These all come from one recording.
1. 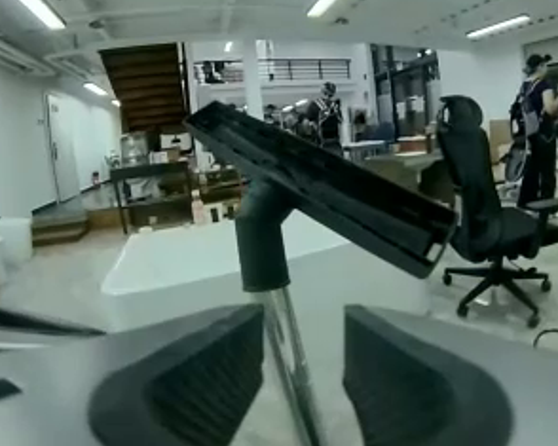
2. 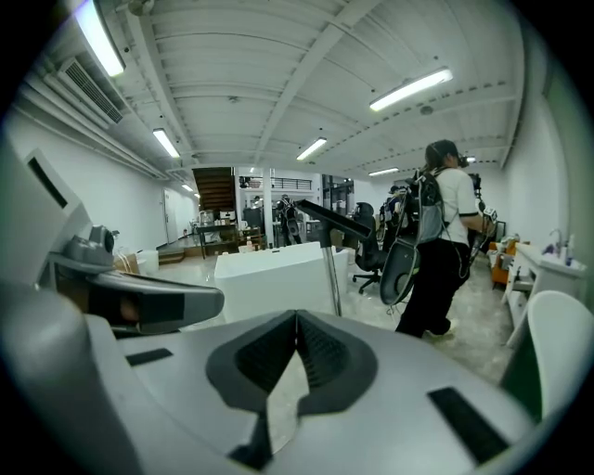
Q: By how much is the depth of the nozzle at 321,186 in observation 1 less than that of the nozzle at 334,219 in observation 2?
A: 0.23 metres
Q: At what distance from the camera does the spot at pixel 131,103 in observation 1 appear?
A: 4.39 metres
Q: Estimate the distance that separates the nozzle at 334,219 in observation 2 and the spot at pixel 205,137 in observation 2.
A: 3.56 metres
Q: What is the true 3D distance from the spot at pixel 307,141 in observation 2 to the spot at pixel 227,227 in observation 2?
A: 3.06 metres
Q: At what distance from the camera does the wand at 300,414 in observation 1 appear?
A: 0.24 metres
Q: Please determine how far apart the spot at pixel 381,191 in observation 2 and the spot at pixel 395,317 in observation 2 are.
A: 4.61 metres
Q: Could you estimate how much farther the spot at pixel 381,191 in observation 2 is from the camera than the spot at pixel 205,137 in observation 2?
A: 2.16 metres
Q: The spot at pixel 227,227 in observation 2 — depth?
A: 3.51 metres
